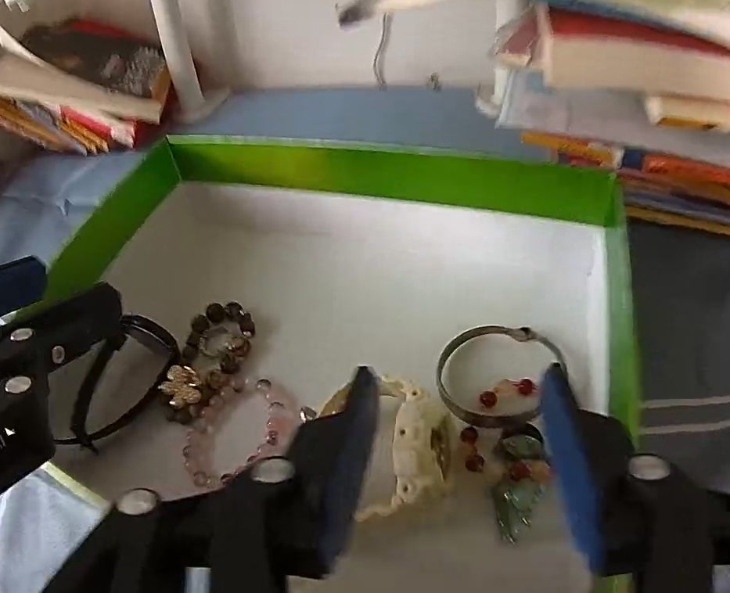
1. Tell which is farther away: the surface at (660, 213) or the green pendant. Don't guess: give "not visible" if it isn't shown.
The surface at (660, 213)
2. Give a pixel on the white watch, and its distance along the optical axis in meters. Don't guess: give "not visible" if it isn't shown.
(418, 457), 0.168 m
